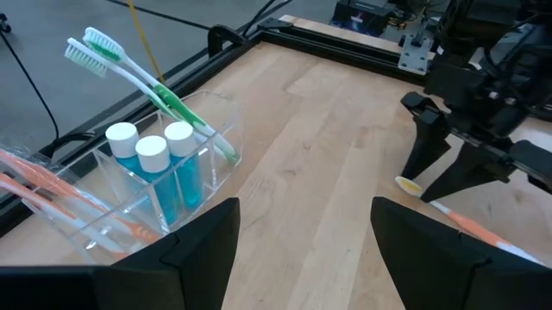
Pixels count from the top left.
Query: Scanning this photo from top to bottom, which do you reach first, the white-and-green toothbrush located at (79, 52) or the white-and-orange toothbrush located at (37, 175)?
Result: the white-and-green toothbrush
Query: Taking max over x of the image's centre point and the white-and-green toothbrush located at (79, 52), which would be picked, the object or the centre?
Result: the centre
